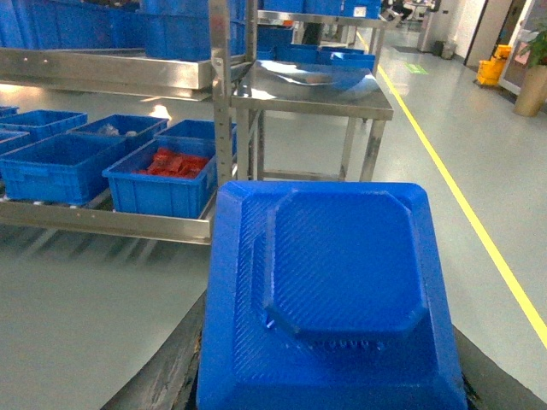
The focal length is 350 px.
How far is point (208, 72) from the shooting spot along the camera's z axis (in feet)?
3.452

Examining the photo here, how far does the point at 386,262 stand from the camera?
65 millimetres

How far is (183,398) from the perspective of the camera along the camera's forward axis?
6.2 cm

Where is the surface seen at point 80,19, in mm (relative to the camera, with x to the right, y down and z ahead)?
(-694, -675, 1192)

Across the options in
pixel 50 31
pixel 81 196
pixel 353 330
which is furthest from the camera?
pixel 81 196

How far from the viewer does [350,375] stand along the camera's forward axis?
6.2 cm

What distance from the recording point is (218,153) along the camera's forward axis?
4.094ft

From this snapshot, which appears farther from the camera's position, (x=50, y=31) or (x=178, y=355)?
(x=50, y=31)

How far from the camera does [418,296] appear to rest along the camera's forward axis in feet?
0.204

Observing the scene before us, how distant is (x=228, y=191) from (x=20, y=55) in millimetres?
1243

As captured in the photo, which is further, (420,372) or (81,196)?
(81,196)

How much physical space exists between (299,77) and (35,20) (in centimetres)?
90.8

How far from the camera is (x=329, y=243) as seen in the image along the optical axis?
66mm

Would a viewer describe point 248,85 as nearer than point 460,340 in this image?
No

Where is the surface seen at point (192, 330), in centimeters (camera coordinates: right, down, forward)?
(-1.8, 2.4, 7.2)

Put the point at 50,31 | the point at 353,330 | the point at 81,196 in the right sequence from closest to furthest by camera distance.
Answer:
the point at 353,330
the point at 50,31
the point at 81,196

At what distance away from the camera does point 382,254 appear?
6.5cm

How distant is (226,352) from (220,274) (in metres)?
0.014

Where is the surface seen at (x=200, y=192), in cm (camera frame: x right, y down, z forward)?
(-30.4, -7.8, 130.3)

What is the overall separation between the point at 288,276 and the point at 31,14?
132.0 centimetres

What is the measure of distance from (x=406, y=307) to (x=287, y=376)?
2.4 centimetres

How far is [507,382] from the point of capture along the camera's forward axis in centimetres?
6.7

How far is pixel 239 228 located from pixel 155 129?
6.622ft
